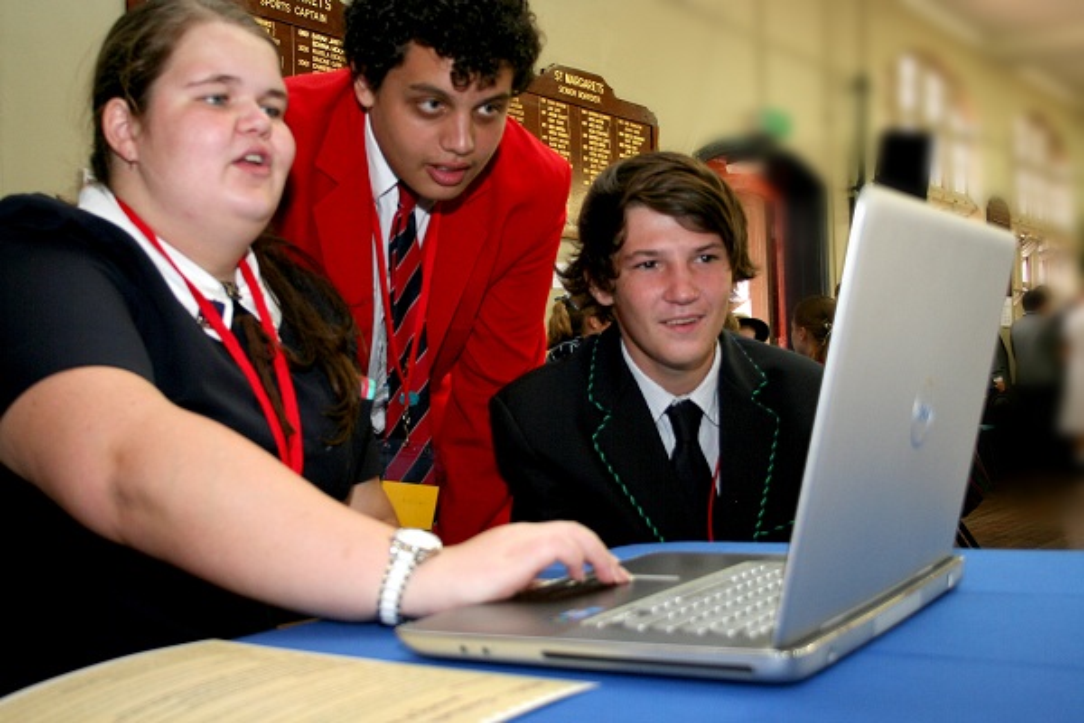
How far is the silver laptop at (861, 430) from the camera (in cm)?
65.4
